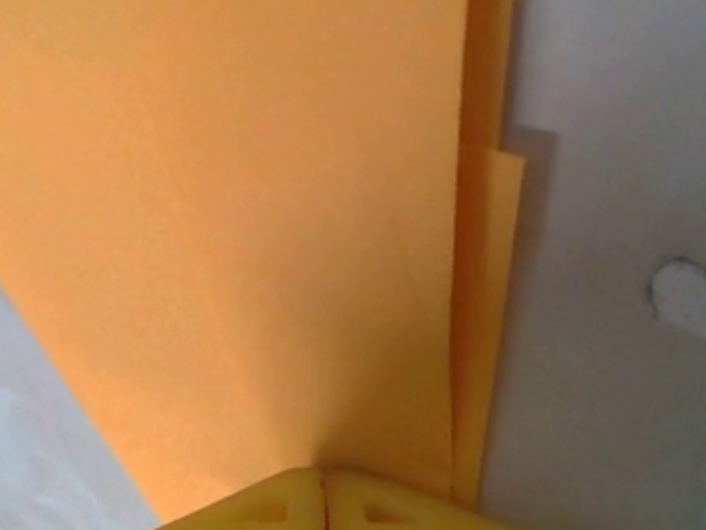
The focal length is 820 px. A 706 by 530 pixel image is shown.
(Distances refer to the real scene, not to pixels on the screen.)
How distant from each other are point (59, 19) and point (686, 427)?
0.076 m

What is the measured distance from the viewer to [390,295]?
79 millimetres

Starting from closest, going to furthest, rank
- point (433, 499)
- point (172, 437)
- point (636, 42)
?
point (636, 42), point (433, 499), point (172, 437)

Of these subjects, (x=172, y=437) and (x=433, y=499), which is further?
(x=172, y=437)

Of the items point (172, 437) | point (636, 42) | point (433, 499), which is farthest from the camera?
point (172, 437)

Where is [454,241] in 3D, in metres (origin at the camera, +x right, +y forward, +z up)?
(0.009, 0.074, 0.002)

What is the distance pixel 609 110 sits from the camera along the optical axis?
0.064m

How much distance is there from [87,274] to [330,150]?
0.042m

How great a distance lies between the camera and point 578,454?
0.078 meters

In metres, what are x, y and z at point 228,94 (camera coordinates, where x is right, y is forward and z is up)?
(-0.012, 0.080, 0.017)

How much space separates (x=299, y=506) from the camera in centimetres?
8.2

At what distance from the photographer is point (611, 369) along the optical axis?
0.073 metres

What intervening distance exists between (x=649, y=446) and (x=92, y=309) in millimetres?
67

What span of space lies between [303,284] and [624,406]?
0.107ft

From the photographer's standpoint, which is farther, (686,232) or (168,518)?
(168,518)

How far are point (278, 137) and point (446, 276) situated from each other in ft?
0.069

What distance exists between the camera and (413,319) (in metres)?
0.079

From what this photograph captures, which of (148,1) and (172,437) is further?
(172,437)

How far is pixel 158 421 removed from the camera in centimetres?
10.5

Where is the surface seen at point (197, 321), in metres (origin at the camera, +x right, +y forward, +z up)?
(-0.018, 0.095, -0.006)

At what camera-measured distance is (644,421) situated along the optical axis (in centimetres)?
7.3

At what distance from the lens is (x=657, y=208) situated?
0.066 meters

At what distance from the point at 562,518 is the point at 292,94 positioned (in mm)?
48
